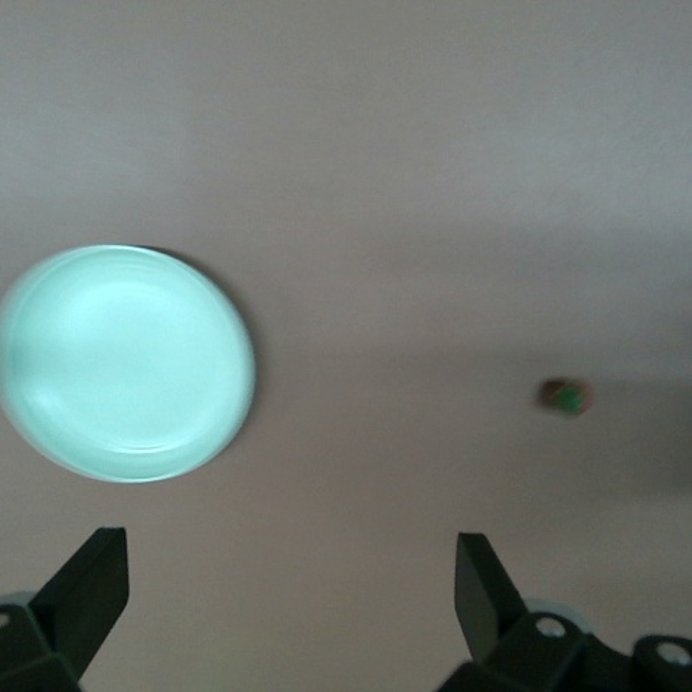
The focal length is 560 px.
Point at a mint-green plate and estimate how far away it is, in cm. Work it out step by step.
Pixel: (123, 364)
Opposite edges: (122, 245), (122, 480)
Span in the image = 480 - 245 = 235 px
Actual span ≈ 19.6 cm
Distance = focal length × actual span / span in the image = 560 × 19.6 / 235 = 46.7 cm
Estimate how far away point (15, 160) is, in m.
0.425
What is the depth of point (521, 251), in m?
0.462
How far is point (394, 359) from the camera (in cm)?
48.1
